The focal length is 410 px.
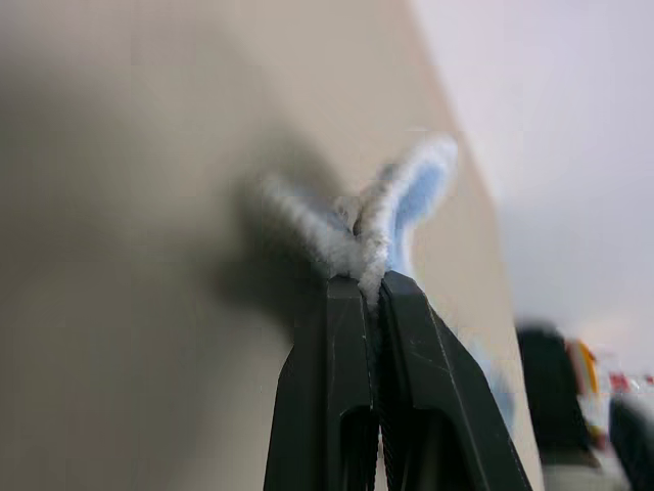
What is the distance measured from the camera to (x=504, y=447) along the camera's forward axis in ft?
0.183

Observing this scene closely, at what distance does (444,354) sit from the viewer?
65mm

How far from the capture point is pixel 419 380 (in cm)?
6.1

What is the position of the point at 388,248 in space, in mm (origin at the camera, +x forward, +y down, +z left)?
(94, 0, -14)

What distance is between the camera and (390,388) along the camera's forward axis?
64 millimetres

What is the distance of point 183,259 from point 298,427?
0.192ft

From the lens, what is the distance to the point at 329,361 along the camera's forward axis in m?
0.063

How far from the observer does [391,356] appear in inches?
2.59

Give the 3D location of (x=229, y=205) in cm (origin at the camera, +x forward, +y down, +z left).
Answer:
(12.0, -1.3, 2.9)

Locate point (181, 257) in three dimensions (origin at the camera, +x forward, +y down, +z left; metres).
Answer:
(0.101, 0.002, 0.036)

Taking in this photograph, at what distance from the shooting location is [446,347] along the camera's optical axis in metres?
0.068

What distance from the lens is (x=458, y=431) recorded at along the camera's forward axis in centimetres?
5.6

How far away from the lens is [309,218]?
103mm
